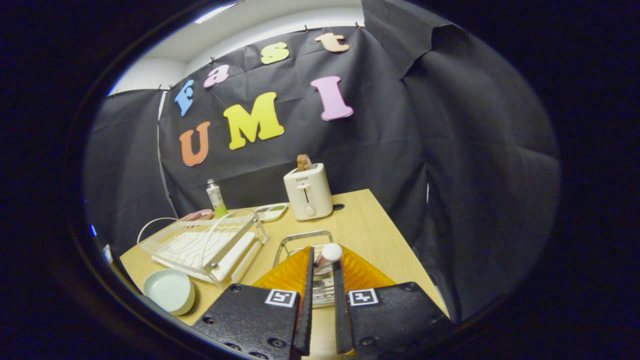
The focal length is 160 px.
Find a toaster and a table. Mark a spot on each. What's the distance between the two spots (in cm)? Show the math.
Toaster: pixel (307, 192), depth ≈ 45.9 cm
Table: pixel (370, 235), depth ≈ 32.6 cm
Gap across the image ≈ 18.0 cm
Depth gap = 45.9 - 32.6 = 13.3 cm
Distance = √(gap across the image² + depth gap²) = √(18.0² + 13.3²) = 22.4 cm
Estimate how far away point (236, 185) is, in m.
0.825
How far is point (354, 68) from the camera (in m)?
0.664
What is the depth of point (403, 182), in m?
0.781
